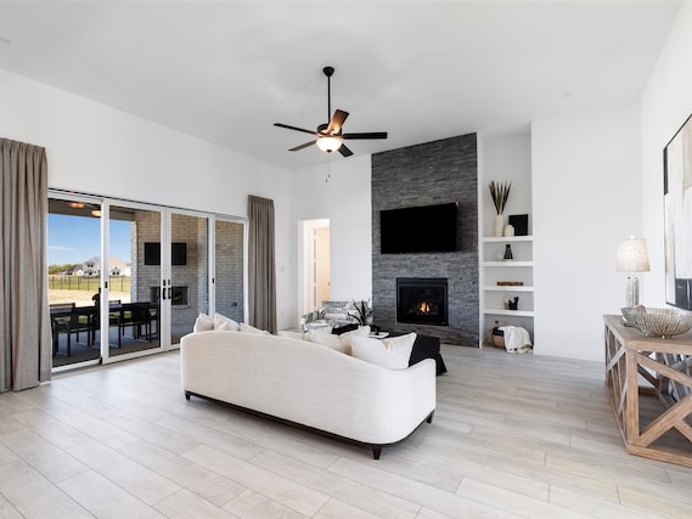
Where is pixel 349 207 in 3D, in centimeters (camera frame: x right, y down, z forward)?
(7, -103, 704)

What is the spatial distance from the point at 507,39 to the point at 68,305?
5.70m

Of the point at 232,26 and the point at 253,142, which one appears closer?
the point at 232,26

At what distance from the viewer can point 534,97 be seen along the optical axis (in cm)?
459

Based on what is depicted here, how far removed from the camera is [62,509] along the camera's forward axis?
186 centimetres

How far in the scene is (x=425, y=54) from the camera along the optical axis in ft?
11.7

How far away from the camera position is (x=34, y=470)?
2.22 m

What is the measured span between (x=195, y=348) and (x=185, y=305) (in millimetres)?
2772

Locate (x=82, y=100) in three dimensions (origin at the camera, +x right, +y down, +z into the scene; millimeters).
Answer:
(-3284, -1982, 4429)

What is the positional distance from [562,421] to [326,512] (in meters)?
2.15

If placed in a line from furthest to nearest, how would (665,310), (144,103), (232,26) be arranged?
1. (144,103)
2. (232,26)
3. (665,310)

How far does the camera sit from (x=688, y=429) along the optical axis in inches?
89.2

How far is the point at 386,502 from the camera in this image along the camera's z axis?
1909mm

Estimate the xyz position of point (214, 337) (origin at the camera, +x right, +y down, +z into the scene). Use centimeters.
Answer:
(-115, 68, 313)

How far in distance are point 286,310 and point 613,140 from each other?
6.16m

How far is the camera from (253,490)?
79.6 inches

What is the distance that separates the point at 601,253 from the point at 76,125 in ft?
22.8

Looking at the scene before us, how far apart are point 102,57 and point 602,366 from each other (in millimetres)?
6678

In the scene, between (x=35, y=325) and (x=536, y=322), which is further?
(x=536, y=322)

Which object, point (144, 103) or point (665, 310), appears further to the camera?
point (144, 103)

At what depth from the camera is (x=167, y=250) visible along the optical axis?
5.51m

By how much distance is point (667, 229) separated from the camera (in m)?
3.36

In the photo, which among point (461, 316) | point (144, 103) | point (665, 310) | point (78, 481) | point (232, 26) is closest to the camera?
point (78, 481)
